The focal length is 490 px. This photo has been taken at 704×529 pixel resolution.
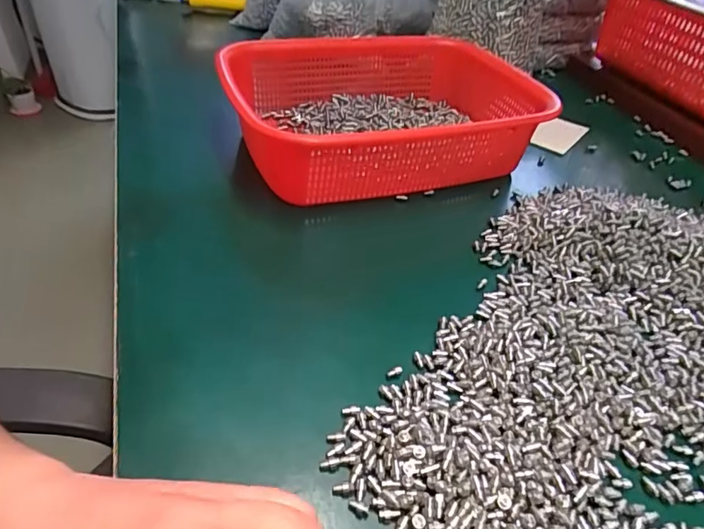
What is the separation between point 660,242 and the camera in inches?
14.61

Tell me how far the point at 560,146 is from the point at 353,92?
0.24m

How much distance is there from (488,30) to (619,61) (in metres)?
0.19

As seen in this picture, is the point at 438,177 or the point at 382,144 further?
the point at 438,177

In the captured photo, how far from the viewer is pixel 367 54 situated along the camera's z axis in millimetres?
516

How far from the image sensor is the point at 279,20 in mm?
648

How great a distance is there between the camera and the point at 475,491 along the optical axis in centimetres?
22.9

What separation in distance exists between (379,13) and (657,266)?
0.47m

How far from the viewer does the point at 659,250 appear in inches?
14.52

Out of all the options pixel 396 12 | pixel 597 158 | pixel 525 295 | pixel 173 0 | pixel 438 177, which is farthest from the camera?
pixel 173 0

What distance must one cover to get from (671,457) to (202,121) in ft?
3.89

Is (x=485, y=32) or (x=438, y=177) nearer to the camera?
(x=438, y=177)

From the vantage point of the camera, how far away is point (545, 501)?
0.23 m

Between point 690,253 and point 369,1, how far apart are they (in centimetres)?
45.6

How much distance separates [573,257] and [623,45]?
0.40 metres

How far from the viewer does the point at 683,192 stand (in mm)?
487

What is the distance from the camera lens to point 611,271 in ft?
1.19

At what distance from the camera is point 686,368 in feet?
1.00

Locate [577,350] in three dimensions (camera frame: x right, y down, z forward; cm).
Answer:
(14.1, 5.4, 30.6)

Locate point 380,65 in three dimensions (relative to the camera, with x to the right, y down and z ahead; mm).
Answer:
(31, -217, 534)

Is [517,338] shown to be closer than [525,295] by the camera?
Yes

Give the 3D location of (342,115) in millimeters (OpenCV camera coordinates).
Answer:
(-10, -150, 494)

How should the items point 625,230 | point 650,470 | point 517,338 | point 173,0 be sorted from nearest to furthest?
point 650,470, point 517,338, point 625,230, point 173,0
